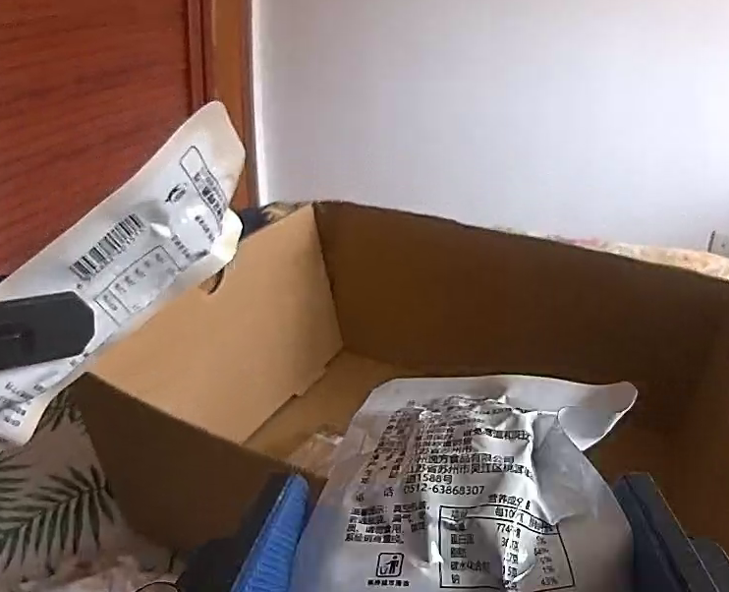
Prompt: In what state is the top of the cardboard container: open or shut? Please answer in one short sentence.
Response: The top of the cardboard container is open.

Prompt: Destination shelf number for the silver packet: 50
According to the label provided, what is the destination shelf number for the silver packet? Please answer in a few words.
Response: Shelf number 50

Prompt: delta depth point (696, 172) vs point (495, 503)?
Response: 65.3 inches

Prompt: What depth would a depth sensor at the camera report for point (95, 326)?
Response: 7.0 inches

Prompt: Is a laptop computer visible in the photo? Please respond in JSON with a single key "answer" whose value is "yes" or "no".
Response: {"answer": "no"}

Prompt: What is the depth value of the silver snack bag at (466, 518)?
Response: 4.0 inches

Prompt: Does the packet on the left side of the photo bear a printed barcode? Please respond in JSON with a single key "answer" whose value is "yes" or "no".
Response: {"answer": "yes"}

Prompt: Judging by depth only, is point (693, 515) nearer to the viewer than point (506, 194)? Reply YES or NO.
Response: YES

